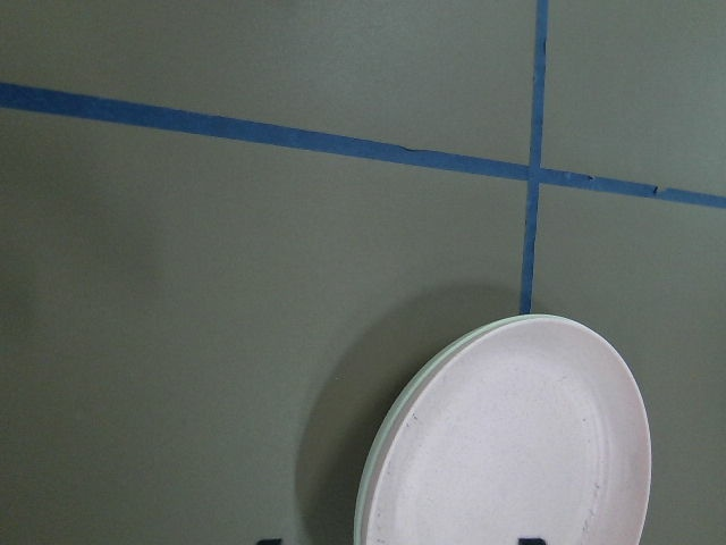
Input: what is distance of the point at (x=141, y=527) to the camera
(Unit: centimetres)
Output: about 25.1 cm
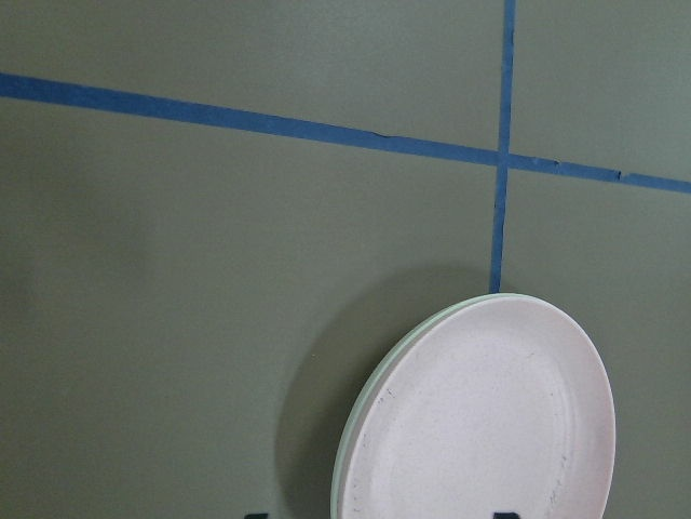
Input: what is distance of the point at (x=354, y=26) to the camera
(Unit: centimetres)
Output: about 28.7 cm
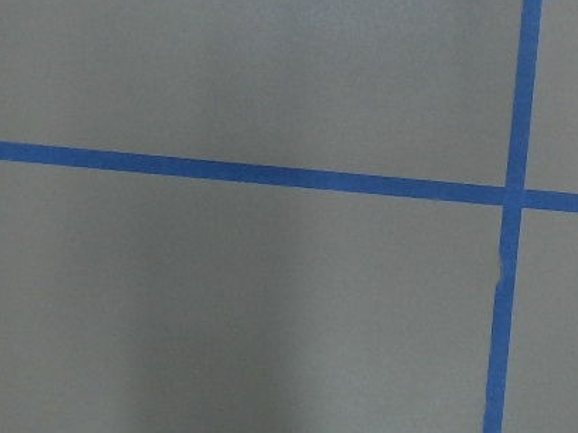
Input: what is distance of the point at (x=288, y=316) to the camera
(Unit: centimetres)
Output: about 34.6 cm
